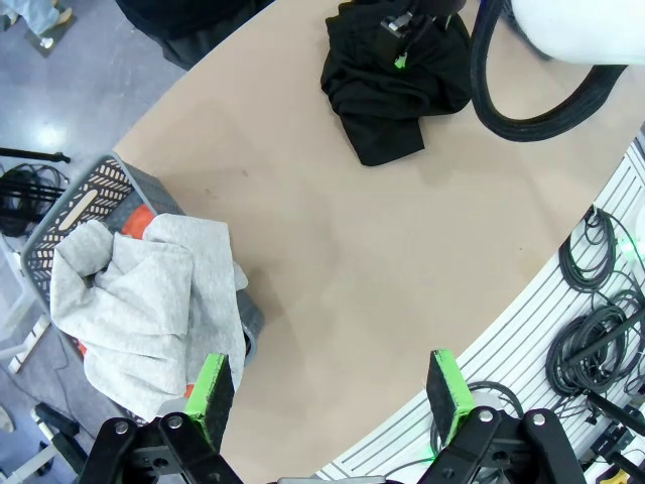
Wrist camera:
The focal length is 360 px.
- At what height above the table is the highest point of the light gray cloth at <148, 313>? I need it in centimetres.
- About 20.0cm.
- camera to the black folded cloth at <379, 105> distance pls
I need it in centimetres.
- About 46.0cm.
